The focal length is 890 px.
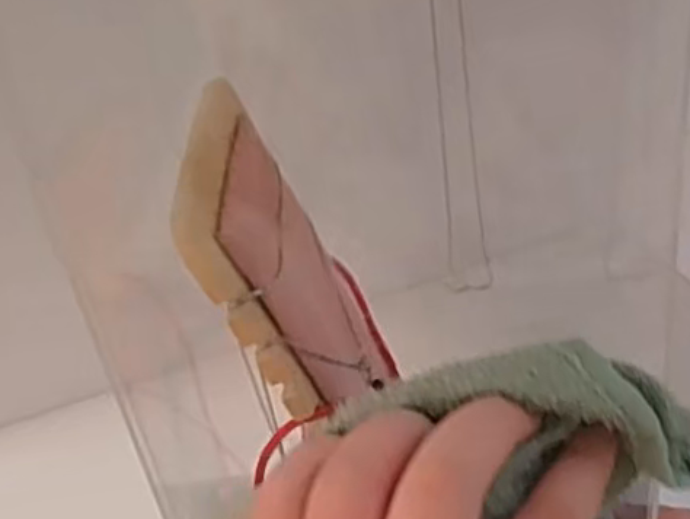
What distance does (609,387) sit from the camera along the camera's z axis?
22.0 cm

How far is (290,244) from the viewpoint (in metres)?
0.298

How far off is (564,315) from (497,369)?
0.402 metres

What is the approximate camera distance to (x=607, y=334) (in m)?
0.600

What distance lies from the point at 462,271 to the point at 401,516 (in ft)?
1.371

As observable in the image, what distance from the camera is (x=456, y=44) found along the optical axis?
52.5cm

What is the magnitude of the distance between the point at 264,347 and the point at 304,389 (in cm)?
2.1

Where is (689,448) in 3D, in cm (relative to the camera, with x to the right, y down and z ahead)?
(9.7, 5.3, 24.3)

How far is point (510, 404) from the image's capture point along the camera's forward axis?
0.223 metres

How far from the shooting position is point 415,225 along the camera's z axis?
1.979 feet

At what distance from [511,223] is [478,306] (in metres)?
0.073

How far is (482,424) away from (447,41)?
1.159 ft

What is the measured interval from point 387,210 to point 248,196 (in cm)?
32.3

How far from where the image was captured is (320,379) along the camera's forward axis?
285mm

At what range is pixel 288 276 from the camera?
290 mm

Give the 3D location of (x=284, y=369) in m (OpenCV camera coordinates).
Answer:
(-0.017, 0.032, 0.272)

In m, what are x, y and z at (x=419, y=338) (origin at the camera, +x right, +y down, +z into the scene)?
(0.056, 0.057, 0.648)

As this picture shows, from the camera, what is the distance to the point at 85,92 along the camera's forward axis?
1.665 feet
